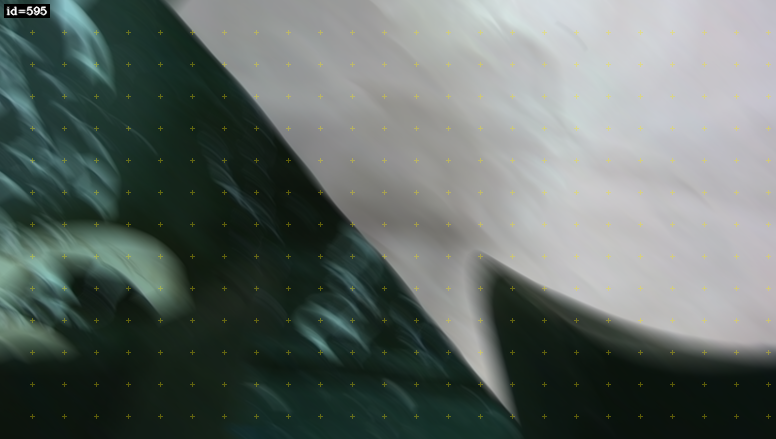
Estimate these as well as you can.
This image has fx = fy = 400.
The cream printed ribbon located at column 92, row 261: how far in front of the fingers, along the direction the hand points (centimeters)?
Looks like 1.2 cm.

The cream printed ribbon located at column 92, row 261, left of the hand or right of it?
The cream printed ribbon located at column 92, row 261? left.

